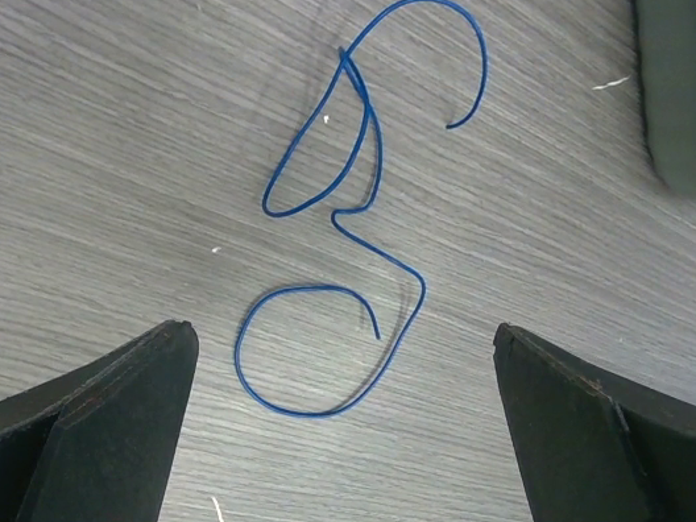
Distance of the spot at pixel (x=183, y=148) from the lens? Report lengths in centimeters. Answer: 20.6
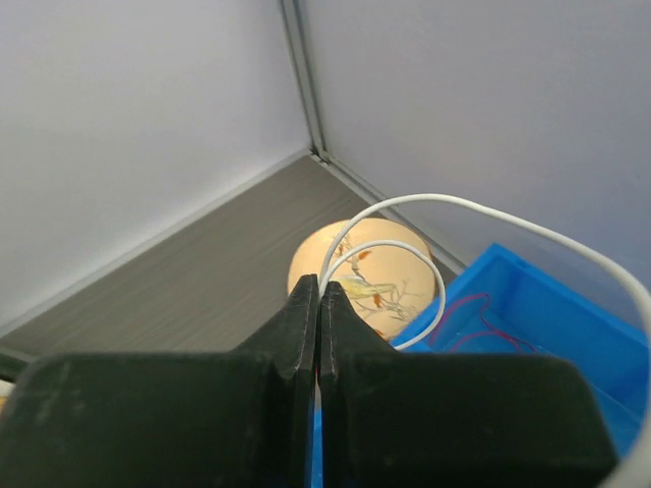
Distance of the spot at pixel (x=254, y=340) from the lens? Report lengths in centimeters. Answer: 8.9
